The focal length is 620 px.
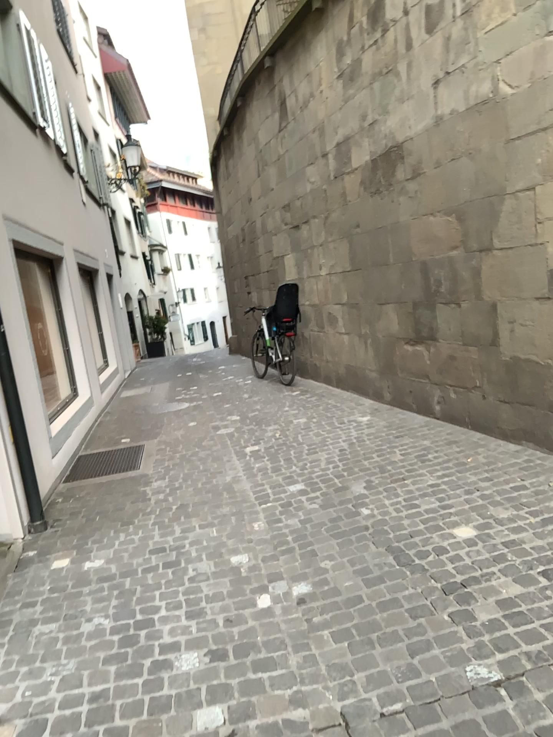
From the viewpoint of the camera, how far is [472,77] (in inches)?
168

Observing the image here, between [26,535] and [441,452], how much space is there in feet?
9.45

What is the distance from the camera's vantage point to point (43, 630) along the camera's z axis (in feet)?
9.24

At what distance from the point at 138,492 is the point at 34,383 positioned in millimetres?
1188

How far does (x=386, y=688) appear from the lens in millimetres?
2182

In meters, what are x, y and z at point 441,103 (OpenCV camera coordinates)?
(1.23, -1.99, 4.68)

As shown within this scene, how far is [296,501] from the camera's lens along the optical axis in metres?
4.02

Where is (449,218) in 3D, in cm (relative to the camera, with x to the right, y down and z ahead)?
(127, -110, 459)

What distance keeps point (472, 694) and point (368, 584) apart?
32.0 inches

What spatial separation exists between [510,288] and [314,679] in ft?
9.40

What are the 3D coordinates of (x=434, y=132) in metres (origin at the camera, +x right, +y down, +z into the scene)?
(1.21, -1.80, 4.76)

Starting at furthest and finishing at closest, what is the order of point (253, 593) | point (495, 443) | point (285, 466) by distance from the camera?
point (285, 466) → point (495, 443) → point (253, 593)

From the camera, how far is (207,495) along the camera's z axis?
4395 millimetres

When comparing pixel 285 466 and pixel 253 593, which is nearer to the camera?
pixel 253 593

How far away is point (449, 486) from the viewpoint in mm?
3773

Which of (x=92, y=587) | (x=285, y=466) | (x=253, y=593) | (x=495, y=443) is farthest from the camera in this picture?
(x=285, y=466)

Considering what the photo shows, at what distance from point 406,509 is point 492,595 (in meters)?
1.00

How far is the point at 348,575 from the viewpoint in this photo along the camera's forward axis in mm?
2961

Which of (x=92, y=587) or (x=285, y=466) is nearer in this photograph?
(x=92, y=587)

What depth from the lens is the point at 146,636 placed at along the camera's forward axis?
2664 millimetres

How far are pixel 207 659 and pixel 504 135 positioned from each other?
3499 mm

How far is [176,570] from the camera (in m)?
3.26
